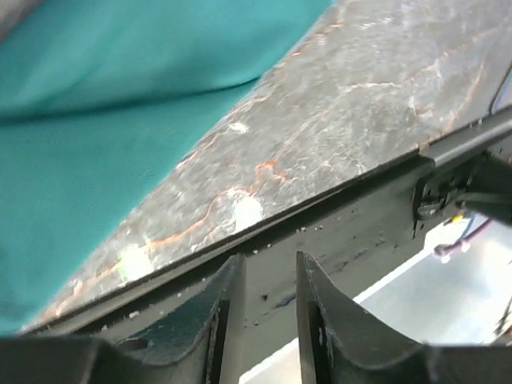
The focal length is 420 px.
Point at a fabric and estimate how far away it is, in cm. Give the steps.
Location: (90, 101)
Opposite edges: (15, 30), (166, 174)
Apparent size = sqrt((166 - 15)^2 + (174 - 30)^2) = 209 px
Real size: about 8.1 cm
Depth = focal length * real size / apparent size = 420 * 8.1 / 209 = 16.3 cm
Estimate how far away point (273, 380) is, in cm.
38.5
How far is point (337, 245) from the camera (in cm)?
35.7
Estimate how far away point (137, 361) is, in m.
0.041
